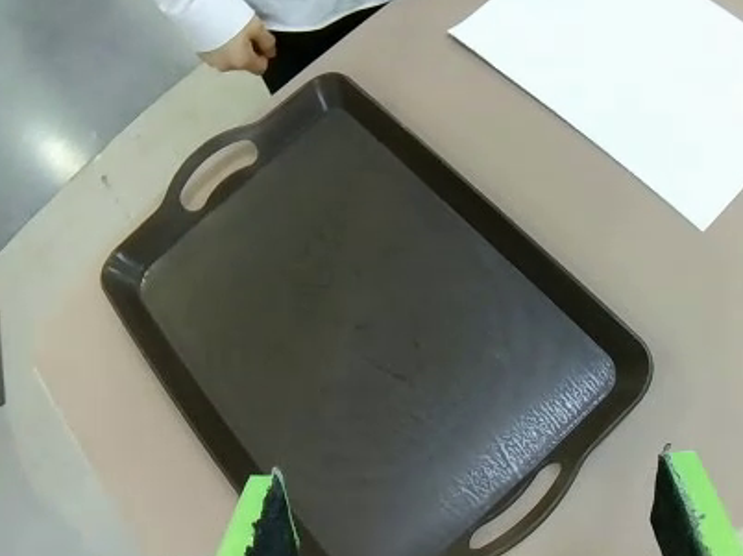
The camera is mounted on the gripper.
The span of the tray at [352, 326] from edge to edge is 29.1 cm.
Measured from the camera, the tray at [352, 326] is 52.0 cm away.
